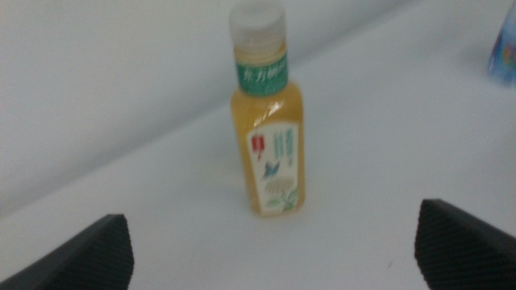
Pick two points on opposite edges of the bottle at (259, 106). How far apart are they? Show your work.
Real size: about 5.9 cm
Endpoints: (231, 111), (301, 101)
Size in pixels = sqrt((301 - 231)^2 + (111 - 101)^2) = 71 px
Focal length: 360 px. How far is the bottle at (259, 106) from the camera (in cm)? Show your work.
Depth = focal length * real size / size in pixels = 360 * 5.9 / 71 = 29.9 cm
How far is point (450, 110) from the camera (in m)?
0.452
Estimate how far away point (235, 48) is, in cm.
27.1
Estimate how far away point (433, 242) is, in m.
0.108
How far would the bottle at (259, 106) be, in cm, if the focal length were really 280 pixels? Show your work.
Depth = focal length * real size / size in pixels = 280 * 5.9 / 71 = 23.3 cm
